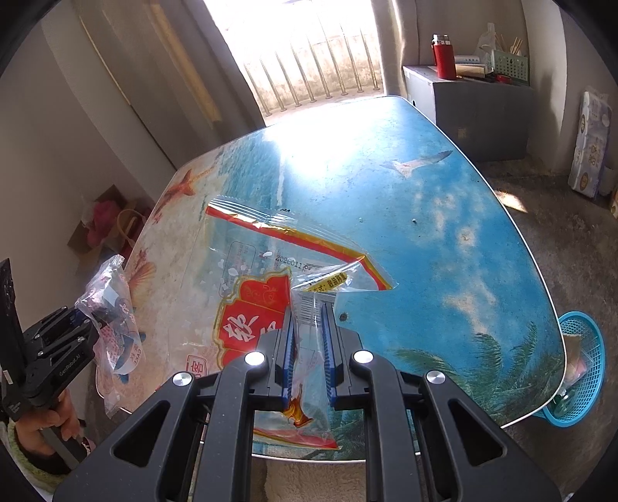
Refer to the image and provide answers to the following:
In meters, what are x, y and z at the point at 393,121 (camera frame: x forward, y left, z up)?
(0.343, -0.150, 0.231)

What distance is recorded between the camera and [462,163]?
0.787 ft

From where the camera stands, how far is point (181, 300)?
26.0 centimetres

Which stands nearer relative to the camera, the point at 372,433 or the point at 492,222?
the point at 372,433

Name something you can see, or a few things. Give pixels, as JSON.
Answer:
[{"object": "blue basket", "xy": [583, 367]}]

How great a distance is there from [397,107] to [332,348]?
46.4cm

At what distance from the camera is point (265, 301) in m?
0.120

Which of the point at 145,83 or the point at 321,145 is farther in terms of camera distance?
the point at 145,83

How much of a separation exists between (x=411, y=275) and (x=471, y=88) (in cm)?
91.2

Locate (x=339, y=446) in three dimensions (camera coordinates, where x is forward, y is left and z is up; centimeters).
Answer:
(12.9, -2.4, -13.7)

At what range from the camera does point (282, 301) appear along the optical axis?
11.9cm

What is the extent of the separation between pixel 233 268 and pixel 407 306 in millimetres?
134

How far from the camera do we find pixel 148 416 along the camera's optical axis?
0.045 metres

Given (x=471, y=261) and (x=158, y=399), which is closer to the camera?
(x=158, y=399)

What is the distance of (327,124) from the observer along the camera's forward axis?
15.71 inches

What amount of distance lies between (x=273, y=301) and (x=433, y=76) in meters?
1.022

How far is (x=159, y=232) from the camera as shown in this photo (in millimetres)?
378

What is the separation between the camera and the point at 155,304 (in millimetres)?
273
